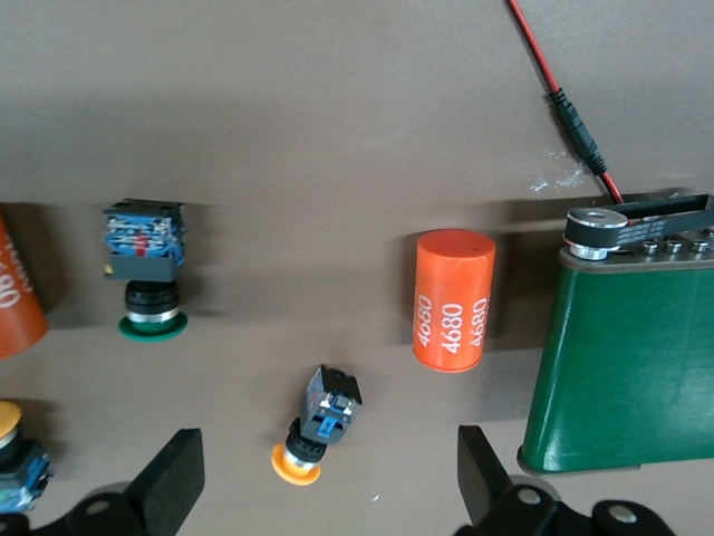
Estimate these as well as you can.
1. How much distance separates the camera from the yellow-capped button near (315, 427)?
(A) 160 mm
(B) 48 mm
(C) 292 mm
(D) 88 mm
(C)
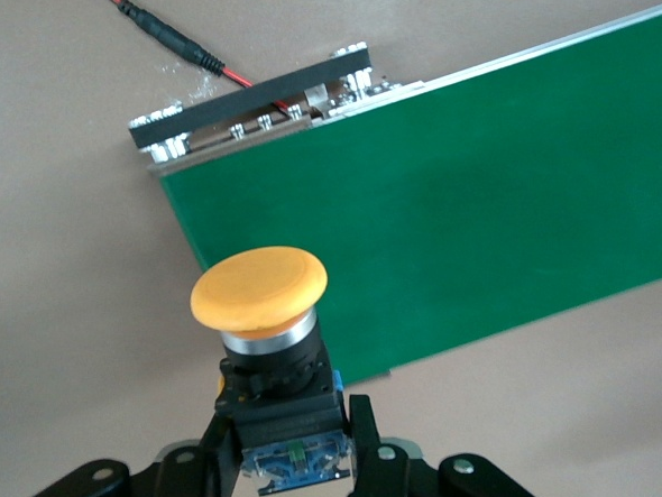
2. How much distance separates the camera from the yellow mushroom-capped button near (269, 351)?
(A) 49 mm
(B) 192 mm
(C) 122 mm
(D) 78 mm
(C)
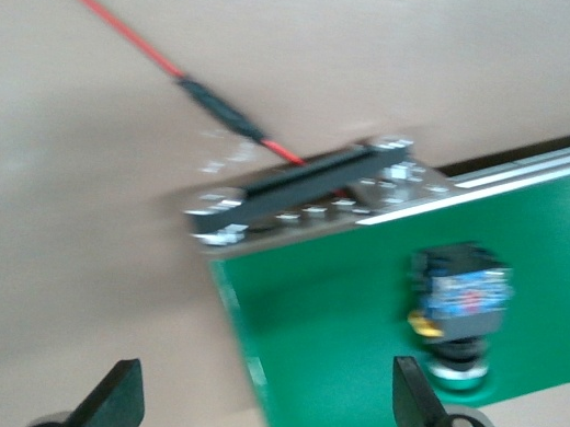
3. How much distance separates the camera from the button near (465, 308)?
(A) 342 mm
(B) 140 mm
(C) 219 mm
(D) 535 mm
(C)
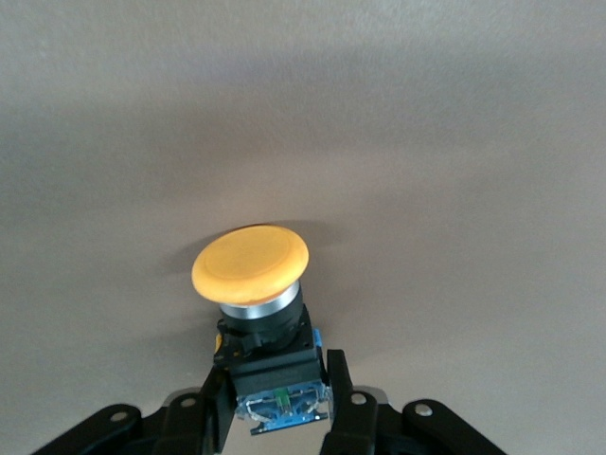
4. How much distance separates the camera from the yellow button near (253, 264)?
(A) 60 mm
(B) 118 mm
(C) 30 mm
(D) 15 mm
(B)
